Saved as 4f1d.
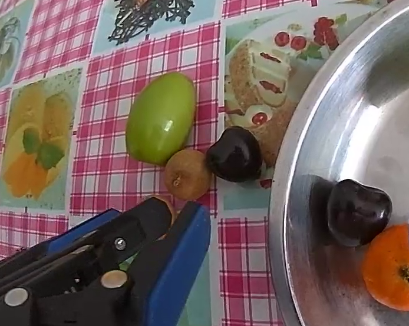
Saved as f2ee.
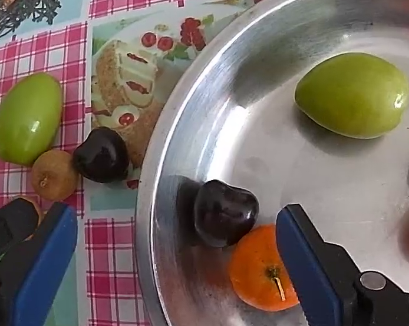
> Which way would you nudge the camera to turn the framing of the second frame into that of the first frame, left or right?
left
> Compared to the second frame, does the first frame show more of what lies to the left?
yes
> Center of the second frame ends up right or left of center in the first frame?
right
